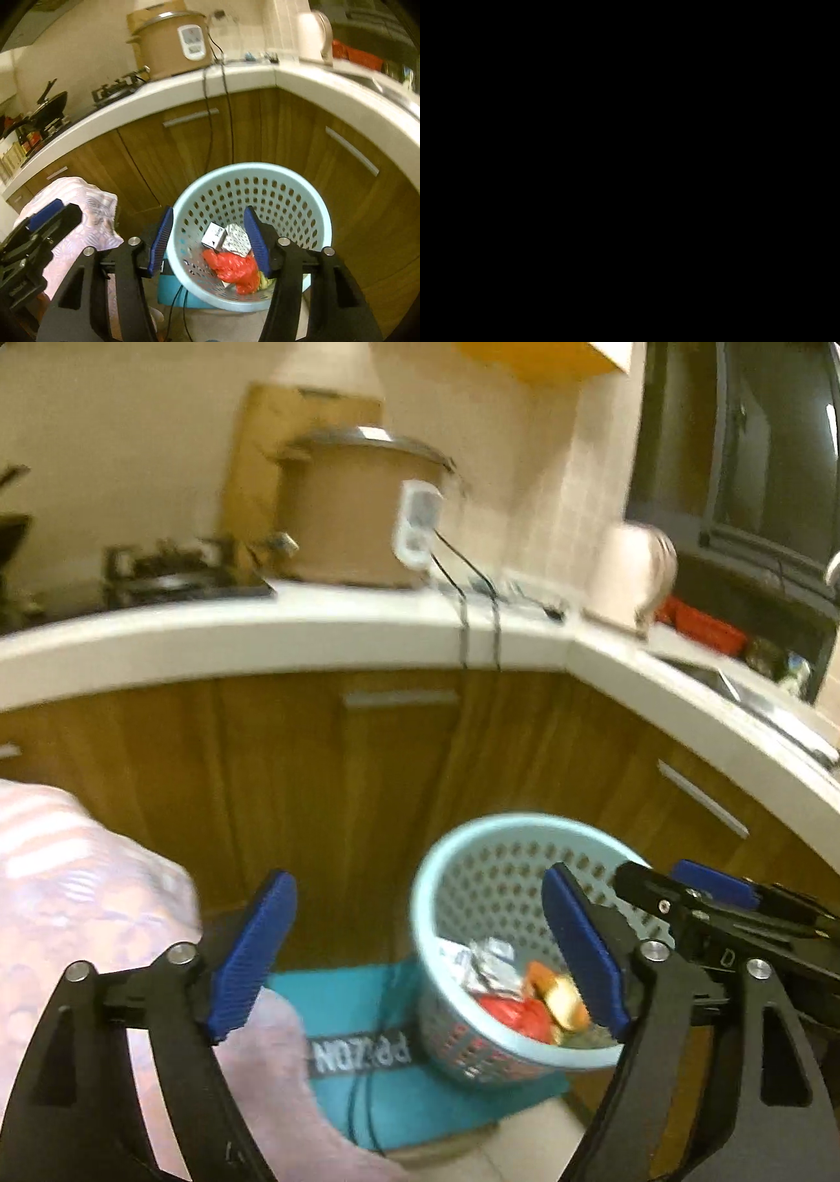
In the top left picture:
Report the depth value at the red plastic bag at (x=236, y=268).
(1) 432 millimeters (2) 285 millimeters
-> 2
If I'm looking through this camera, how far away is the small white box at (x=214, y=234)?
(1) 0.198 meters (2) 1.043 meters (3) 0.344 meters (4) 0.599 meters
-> 3
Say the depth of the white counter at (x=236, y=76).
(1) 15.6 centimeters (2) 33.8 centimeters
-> 2
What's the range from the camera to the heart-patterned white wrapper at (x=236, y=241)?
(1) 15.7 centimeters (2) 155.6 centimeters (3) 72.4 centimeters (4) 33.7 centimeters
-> 4
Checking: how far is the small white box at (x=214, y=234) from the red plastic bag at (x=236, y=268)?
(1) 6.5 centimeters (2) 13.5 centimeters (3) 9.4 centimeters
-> 3
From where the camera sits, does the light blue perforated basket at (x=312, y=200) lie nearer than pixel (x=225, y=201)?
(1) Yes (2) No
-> 1
